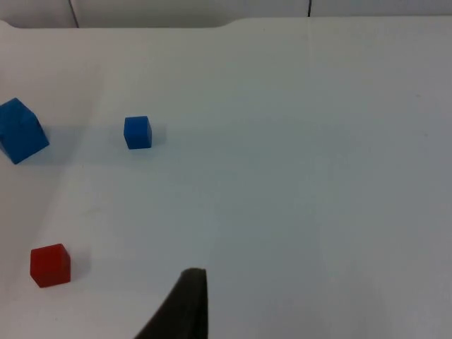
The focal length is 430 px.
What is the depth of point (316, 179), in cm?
50.6
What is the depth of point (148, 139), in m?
0.538
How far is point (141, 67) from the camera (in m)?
0.660
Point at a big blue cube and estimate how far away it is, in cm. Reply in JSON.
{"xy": [20, 131], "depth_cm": 51.5}
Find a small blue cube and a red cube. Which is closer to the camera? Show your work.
Small blue cube: at (138, 131), depth ≈ 52.5 cm
Red cube: at (49, 265), depth ≈ 41.2 cm
Compare the depths: 41.2 < 52.5
Closer: red cube
